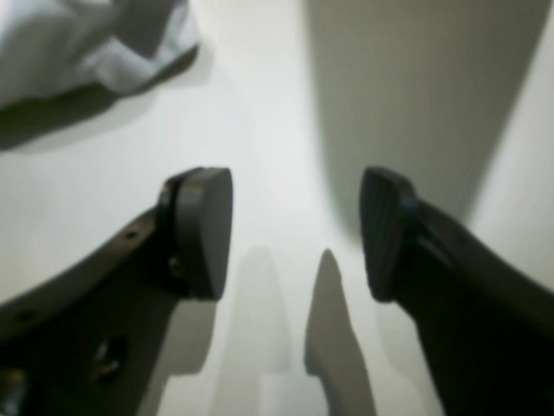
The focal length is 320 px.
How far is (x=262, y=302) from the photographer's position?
160 mm

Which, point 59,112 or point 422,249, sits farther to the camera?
point 59,112

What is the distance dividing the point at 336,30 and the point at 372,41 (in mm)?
24

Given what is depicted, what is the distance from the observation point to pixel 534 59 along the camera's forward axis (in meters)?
0.196

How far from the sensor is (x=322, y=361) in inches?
5.95

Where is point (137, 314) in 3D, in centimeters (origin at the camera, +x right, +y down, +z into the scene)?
(-3.2, 2.5, 7.4)

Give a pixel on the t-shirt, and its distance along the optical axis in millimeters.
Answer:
[38,51], 170 millimeters

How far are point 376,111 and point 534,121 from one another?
0.097m

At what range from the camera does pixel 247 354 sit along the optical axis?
154mm

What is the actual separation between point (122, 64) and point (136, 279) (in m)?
0.159

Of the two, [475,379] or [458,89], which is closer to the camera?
[475,379]

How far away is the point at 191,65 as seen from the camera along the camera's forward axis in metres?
0.201

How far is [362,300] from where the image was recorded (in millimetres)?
158

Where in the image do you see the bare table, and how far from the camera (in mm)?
[269, 115], 189 mm

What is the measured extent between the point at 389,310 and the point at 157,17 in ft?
0.672

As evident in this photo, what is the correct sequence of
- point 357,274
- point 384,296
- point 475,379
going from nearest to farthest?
point 475,379, point 384,296, point 357,274

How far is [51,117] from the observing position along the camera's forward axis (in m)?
0.195

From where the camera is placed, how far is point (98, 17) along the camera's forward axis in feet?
0.561

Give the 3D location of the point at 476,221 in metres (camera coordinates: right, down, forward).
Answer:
(0.109, 0.007, 0.167)
